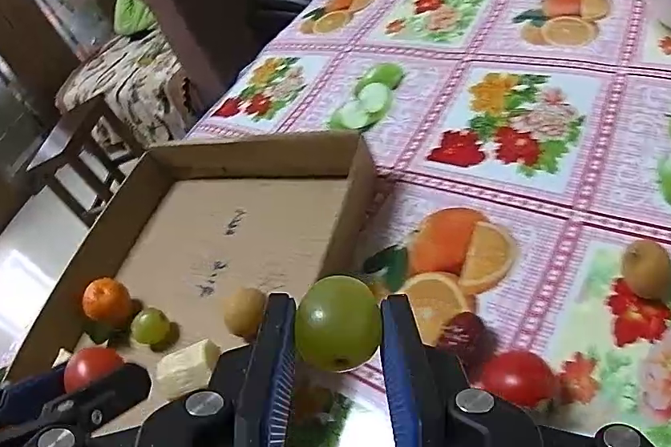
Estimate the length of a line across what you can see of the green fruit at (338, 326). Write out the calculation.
Physical size ≈ 2.4 cm
Edges: (338, 275), (338, 372)
Size in pixels = 372 - 275 = 97 px
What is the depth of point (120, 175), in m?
2.054
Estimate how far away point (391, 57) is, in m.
0.410
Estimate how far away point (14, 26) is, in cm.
252.2
